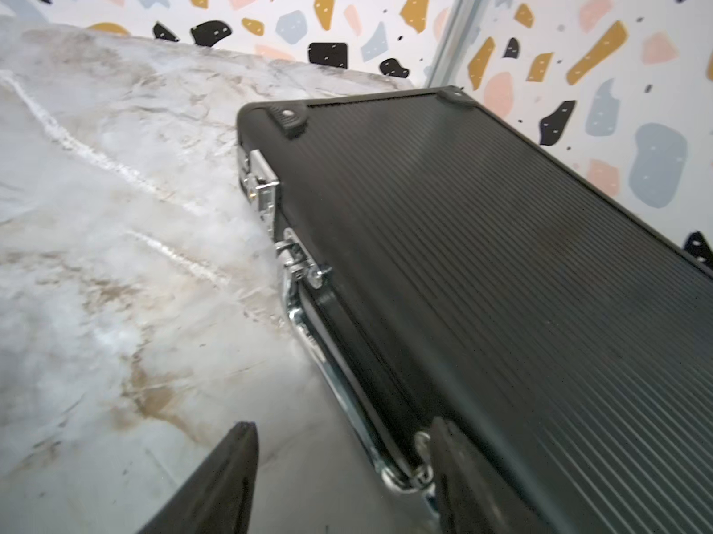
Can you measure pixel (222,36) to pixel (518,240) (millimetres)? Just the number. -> 406
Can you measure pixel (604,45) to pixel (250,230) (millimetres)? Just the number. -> 339
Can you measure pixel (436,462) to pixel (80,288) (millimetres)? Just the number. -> 178
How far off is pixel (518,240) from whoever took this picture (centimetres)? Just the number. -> 15.2
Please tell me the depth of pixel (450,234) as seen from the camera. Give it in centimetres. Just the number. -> 14.3
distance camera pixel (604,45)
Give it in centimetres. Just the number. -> 27.2
